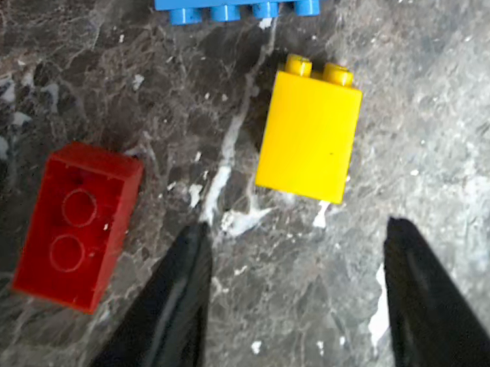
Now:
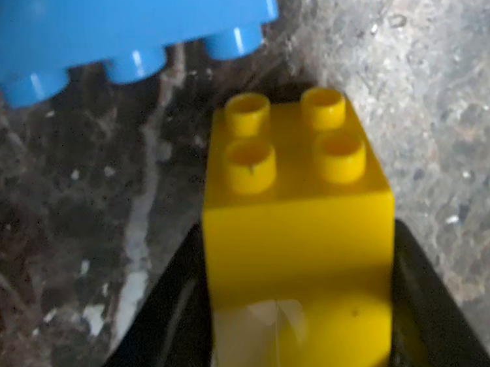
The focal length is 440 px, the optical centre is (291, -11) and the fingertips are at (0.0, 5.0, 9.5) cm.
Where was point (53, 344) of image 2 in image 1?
[167, 207]
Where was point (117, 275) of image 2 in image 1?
[213, 166]
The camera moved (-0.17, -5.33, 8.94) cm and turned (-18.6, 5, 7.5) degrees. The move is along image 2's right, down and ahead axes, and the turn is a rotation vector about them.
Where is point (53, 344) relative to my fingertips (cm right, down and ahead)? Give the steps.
Same point in image 1: (167, 207)
Lens distortion: small
Without the rotation = (167, 207) rotated by (18.6, -5, -7.5) degrees = (158, 67)
Shift in y = 67 − 344 = -277 px
Pixels from centre = 67 − (-11) = 78 px
Depth = (focal length × move down − pixels from centre × move ahead) / shift = (440 × (-5.33) − 78 × 8.94) / (-277) = (-2345.2 − 697.32) / (-277) = -3042.52 / (-277) = 11.0 cm
Right of the camera ≈ -6.0 cm
Down from the camera ≈ 8.3 cm
From the fingertips = (right, down, depth) − fingertips = (-6.0, 8.3, 11.0) − (0.0, 5.0, 9.5) = (-6.0, 3.3, 1.5) cm
Would closing now pinch that exact spot? no
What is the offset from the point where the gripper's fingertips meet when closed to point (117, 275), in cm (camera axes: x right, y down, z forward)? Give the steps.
Same point in image 1: (213, 166)
Lens distortion: small
Without the rotation = (213, 166) rotated by (18.6, -5, -7.5) degrees = (193, 27)
Shift in y = 27 − 275 = -248 px
Pixels from centre = 27 − (-11) = 38 px
Depth = (focal length × move down − pixels from centre × move ahead) / shift = (440 × (-5.33) − 38 × 8.94) / (-248) = (-2345.2 − 339.72) / (-248) = -2684.92 / (-248) = 10.8 cm
Right of the camera ≈ -4.3 cm
Down from the camera ≈ 6.6 cm
From the fingertips = (right, down, depth) − fingertips = (-4.3, 6.6, 10.8) − (0.0, 5.0, 9.5) = (-4.3, 1.6, 1.3) cm
Would closing now pinch that exact spot? no
